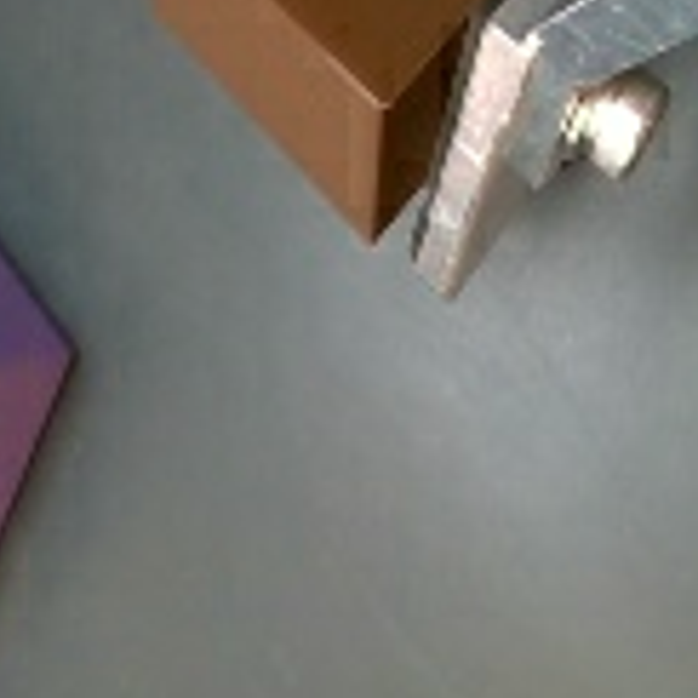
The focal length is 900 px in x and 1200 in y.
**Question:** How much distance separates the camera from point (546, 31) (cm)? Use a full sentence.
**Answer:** The estimated depth of point (546, 31) from the camera is 10.9 cm.

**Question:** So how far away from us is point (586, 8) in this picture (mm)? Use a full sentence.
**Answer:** Point (586, 8) is at a depth of 106 mm.

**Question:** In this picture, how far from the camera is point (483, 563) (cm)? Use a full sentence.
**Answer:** The camera is separated from point (483, 563) by 22.8 cm.

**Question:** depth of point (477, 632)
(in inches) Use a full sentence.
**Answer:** The estimated depth of point (477, 632) from the camera is 9.0 in.

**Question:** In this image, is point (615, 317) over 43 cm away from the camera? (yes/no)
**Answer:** No.

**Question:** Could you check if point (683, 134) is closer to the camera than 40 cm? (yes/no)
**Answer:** Yes.

